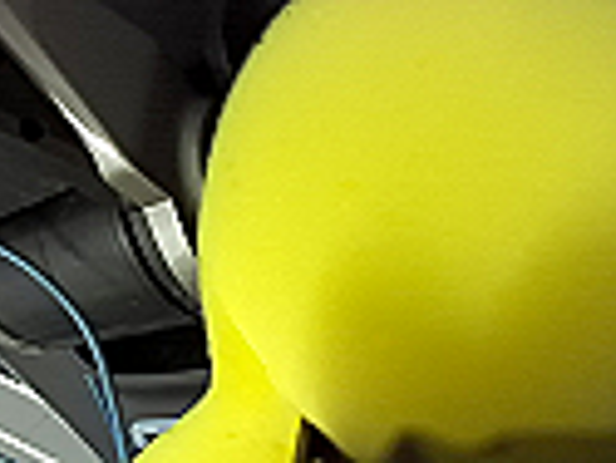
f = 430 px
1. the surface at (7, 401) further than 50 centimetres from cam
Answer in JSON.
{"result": true}
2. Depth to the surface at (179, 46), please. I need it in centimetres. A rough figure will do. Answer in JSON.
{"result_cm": 27}
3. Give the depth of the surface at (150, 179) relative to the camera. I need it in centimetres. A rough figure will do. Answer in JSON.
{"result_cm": 17}
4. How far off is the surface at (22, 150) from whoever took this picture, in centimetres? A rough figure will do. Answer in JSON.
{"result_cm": 15}
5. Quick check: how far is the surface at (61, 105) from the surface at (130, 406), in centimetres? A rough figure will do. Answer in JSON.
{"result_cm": 28}
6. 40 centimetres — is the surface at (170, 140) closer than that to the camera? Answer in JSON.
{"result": true}
